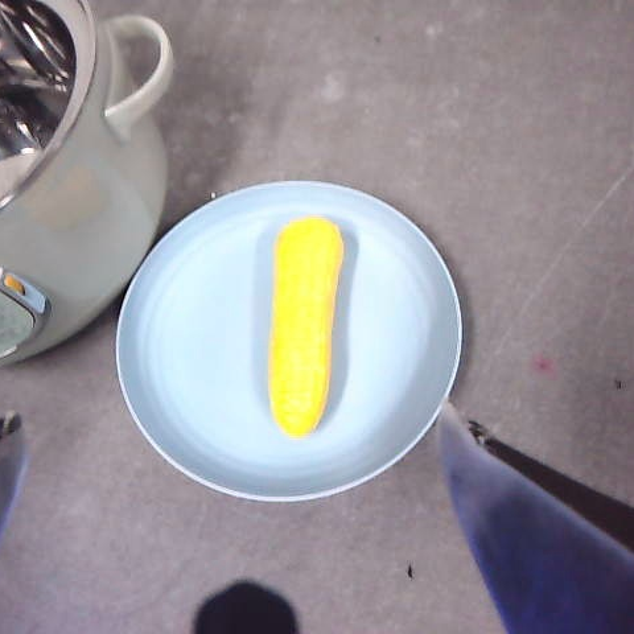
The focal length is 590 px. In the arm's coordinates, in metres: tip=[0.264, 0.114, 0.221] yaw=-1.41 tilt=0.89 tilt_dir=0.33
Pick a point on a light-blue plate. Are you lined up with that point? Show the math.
Light-blue plate: pixel (188, 358)
Spot straight below the gripper: (307, 553)
Offset right in the picture ≈ -0.068 m
Offset up in the picture ≈ 0.113 m
Picture right, in the arm's axes = (cos(yaw), sin(yaw)) = (cos(-1.41), sin(-1.41)) = (0.160, -0.987)
Picture up, in the arm's axes = (-sin(yaw), cos(yaw)) = (0.987, 0.160)
Move = offset right × picture right + offset up × picture up = -0.068 × (0.160, -0.987) + 0.113 × (0.987, 0.160) = (0.101, 0.085) m
Goal = tip + move = (0.264, 0.114) + (0.101, 0.085) = (0.365, 0.199) m
Length of the move = √(0.101² + 0.085²) = 0.132 m
Lined up (within 0.02 m)? 0.132 ≥ 0.02, so no
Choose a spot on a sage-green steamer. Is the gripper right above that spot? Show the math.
Sage-green steamer: pixel (87, 198)
Spot straight below the gripper: (307, 553)
Offset right in the picture ≈ -0.101 m
Offset up in the picture ≈ 0.165 m
Picture right, in the arm's axes = (cos(yaw), sin(yaw)) = (cos(-1.41), sin(-1.41)) = (0.160, -0.987)
Picture up, in the arm's axes = (-sin(yaw), cos(yaw)) = (0.987, 0.160)
Move = offset right × picture right + offset up × picture up = -0.101 × (0.160, -0.987) + 0.165 × (0.987, 0.160) = (0.147, 0.126) m
Goal = tip + move = (0.264, 0.114) + (0.147, 0.126) = (0.411, 0.240) m
Length of the move = √(0.147² + 0.126²) = 0.194 m
Lined up (within 0.02 m)? 0.194 ≥ 0.02, so no
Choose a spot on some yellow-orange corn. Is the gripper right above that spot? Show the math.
Yellow-orange corn: pixel (305, 324)
Spot straight below the gripper: (307, 553)
Offset right in the picture ≈ 0.008 m
Offset up in the picture ≈ 0.112 m
Picture right, in the arm's axes = (cos(yaw), sin(yaw)) = (cos(-1.41), sin(-1.41)) = (0.160, -0.987)
Picture up, in the arm's axes = (-sin(yaw), cos(yaw)) = (0.987, 0.160)
Move = offset right × picture right + offset up × picture up = 0.008 × (0.160, -0.987) + 0.112 × (0.987, 0.160) = (0.112, 0.010) m
Goal = tip + move = (0.264, 0.114) + (0.112, 0.010) = (0.376, 0.124) m
Length of the move = √(0.112² + 0.010²) = 0.112 m
Lined up (within 0.02 m)? 0.112 ≥ 0.02, so no
